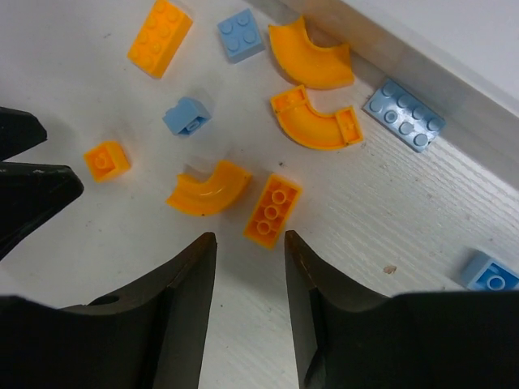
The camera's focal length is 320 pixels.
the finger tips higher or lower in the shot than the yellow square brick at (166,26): lower
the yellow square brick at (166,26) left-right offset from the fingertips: 3.7cm left
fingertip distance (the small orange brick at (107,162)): 8.1cm
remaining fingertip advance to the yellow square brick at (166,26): 7.1cm
